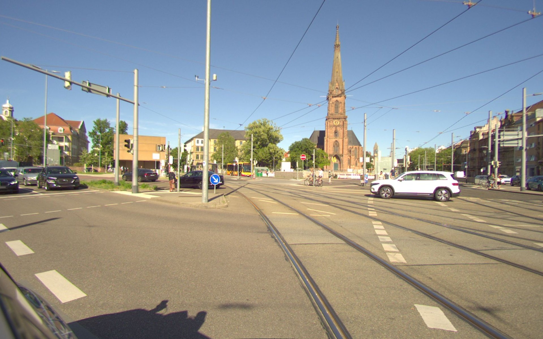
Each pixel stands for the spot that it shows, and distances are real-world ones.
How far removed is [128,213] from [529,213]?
586 inches

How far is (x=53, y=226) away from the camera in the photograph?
769 centimetres

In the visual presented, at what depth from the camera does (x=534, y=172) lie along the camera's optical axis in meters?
75.4

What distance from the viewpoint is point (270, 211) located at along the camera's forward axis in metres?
10.2

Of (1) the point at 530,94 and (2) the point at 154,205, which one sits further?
(1) the point at 530,94

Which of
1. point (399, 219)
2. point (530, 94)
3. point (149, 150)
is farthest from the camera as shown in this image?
point (149, 150)

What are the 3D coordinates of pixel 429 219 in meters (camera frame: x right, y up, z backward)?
(5.10, -1.56, -8.87)

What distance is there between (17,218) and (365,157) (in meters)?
28.4

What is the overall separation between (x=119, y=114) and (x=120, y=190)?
21.1ft

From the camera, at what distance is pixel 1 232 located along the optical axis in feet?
23.0

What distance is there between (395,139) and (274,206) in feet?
105

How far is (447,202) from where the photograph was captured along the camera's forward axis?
14886 millimetres

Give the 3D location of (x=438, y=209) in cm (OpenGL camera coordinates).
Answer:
(706, -163, -1166)

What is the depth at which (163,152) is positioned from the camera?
56147mm

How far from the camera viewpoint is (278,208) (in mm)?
11226

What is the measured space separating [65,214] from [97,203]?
3.16 metres

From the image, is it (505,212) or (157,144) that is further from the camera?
(157,144)

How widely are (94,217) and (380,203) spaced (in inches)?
462

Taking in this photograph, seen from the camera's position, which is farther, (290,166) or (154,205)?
(290,166)

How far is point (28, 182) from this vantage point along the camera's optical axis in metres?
21.7

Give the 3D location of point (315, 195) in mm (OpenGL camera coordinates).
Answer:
(3140, -1686, -18337)

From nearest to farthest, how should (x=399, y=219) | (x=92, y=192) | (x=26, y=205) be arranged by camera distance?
(x=399, y=219) → (x=26, y=205) → (x=92, y=192)

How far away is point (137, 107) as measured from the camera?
17022mm
